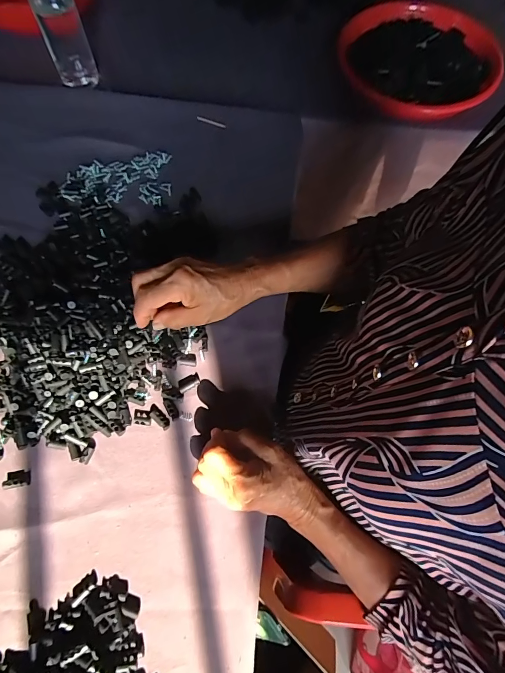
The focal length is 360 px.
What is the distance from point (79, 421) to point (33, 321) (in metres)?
0.12

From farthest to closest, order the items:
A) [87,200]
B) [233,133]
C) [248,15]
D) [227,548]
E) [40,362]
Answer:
[248,15] > [233,133] > [87,200] > [40,362] > [227,548]

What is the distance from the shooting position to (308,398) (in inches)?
14.36

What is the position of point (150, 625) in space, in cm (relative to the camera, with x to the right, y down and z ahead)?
(-9.5, 27.1, 30.0)

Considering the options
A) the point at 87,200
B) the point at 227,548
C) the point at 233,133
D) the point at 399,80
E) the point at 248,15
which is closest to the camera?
the point at 227,548

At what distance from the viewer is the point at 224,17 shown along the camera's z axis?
72.1 cm

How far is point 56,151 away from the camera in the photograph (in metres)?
0.55

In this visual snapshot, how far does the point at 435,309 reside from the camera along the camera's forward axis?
22.8 cm

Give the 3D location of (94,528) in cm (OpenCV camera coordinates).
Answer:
(-15.9, 19.5, 33.5)

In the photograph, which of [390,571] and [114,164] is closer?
[390,571]

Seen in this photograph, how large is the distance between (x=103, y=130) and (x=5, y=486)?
1.635 ft

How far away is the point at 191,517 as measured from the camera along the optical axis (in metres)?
0.34

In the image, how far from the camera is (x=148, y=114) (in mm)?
589

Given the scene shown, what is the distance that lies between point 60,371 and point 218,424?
0.18m

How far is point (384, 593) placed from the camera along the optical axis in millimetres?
290

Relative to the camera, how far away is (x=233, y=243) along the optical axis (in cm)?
51.5

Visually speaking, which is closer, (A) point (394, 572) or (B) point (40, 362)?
(A) point (394, 572)

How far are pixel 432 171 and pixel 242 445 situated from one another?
615 mm

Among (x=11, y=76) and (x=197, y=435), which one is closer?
(x=197, y=435)

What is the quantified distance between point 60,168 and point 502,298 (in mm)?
576

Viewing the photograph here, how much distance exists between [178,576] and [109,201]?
1.542 feet

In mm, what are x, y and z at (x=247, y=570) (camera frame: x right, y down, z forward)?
(-5, 232, 323)

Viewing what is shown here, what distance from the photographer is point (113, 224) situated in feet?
1.63
